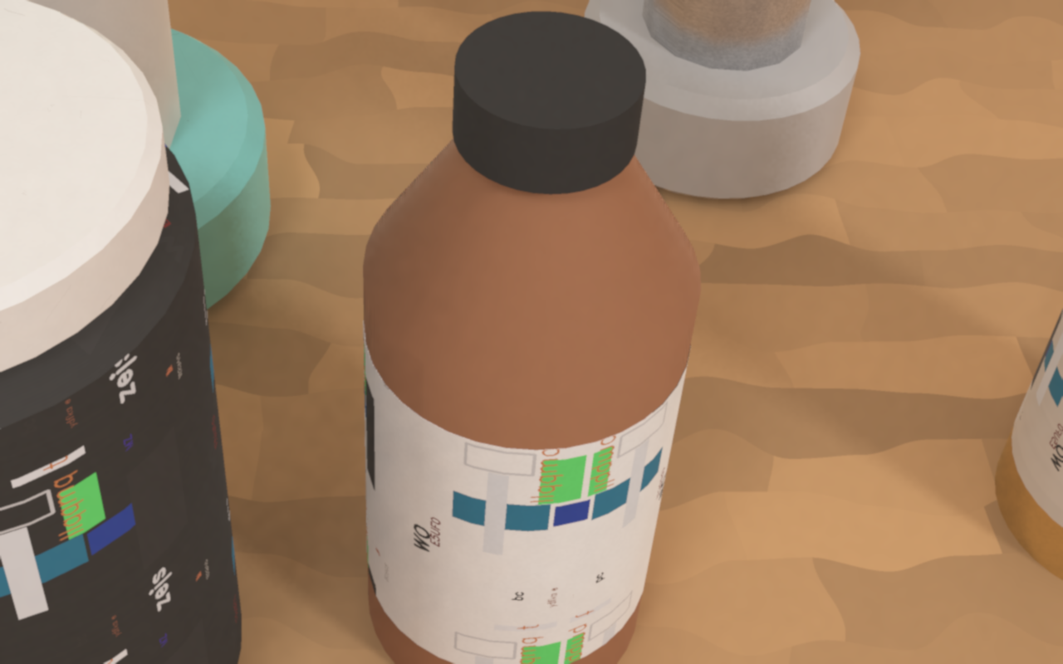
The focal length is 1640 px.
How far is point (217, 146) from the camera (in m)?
0.40
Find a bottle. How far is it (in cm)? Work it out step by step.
Pixel: (524, 360)
Edge pixels: (364, 337), (691, 337)
Size in pixels = 691 - 364 = 327 px
Physical size ~ 5.7 cm
Distance from the camera = focal length * physical size / size in pixels = 1640 * 5.7 / 327 = 28.6 cm
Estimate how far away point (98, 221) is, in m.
0.23
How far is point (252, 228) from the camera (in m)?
0.41
